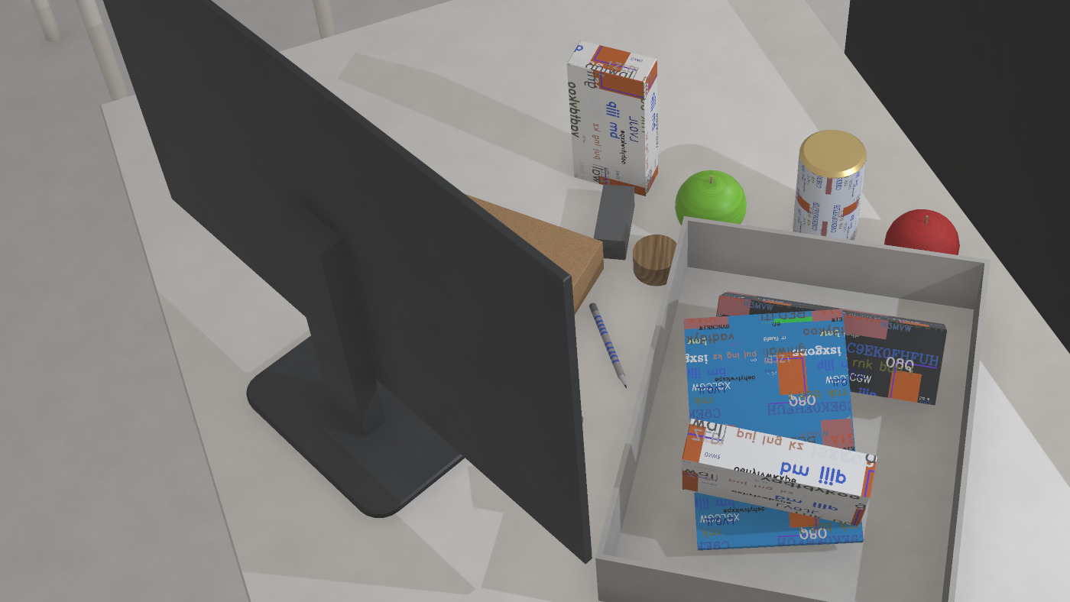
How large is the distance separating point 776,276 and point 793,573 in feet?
1.12

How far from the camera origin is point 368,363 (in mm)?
1520

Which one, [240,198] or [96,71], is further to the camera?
[96,71]

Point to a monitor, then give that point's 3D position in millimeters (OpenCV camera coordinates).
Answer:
(367, 277), at (-143, -20, 1402)

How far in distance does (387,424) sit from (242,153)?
0.31m

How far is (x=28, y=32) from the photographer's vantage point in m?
3.04

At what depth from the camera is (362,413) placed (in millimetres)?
1560

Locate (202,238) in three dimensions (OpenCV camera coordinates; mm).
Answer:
(-358, -67, 1775)

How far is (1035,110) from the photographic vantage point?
1882mm

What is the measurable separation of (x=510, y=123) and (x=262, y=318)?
0.37 m

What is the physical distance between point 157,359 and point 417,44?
831 mm

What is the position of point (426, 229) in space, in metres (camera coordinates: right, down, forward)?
(-0.082, -0.054, 1.241)

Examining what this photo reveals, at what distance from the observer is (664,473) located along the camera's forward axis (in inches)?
60.91

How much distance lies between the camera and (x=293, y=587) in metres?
1.50

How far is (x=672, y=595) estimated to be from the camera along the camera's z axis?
143.0 centimetres

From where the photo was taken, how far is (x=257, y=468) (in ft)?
5.20

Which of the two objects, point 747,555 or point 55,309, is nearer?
point 747,555

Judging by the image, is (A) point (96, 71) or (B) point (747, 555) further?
(A) point (96, 71)

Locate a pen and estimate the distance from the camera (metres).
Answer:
(607, 343), 1.642 metres
